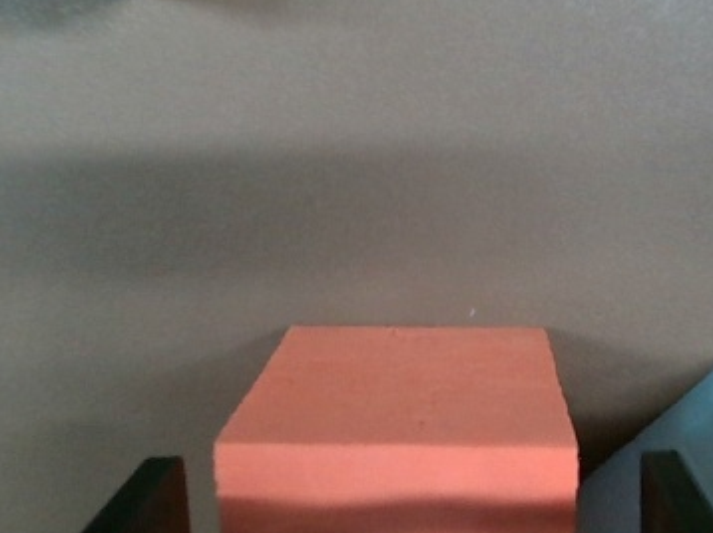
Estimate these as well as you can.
The gap from the gripper tips to the orange block is around 1.6 inches.
